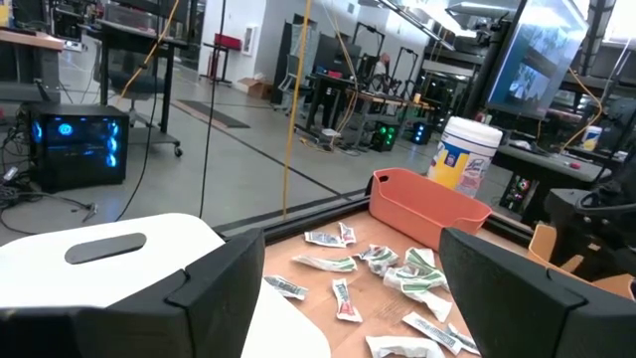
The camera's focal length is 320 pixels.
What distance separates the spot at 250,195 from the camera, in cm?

234.0 cm

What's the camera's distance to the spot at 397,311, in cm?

35.9 cm

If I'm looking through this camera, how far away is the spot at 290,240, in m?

0.445 m

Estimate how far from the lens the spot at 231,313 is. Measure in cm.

7.9 cm

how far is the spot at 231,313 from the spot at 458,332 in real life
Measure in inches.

13.6 in

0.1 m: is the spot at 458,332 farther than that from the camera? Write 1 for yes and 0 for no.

1

